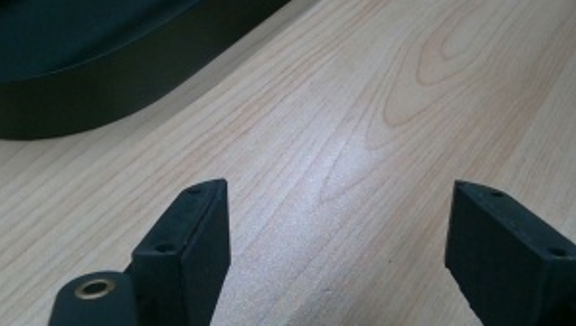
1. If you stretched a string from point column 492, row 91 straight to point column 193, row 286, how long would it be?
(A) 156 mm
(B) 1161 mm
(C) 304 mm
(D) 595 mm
A
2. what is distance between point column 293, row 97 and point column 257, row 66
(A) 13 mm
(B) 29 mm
B
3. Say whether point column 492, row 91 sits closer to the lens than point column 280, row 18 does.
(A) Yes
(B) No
A
